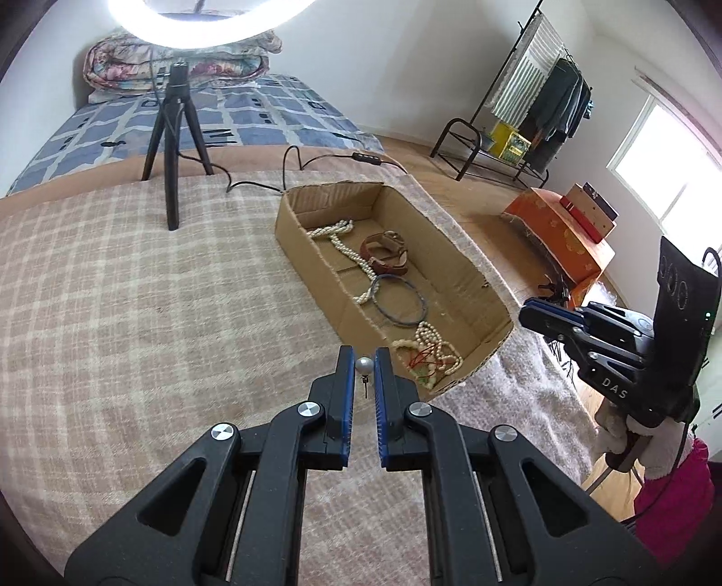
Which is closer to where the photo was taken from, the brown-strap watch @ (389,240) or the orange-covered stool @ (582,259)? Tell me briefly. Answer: Looks like the brown-strap watch.
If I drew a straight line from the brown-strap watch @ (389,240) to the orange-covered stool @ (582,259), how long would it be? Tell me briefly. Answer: Close to 145.8 cm.
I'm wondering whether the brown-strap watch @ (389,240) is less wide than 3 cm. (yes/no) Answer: No.
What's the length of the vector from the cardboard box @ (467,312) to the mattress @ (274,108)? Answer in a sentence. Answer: The distance is about 76.9 cm.
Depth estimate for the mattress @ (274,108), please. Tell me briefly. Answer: Estimated at 68.3 cm.
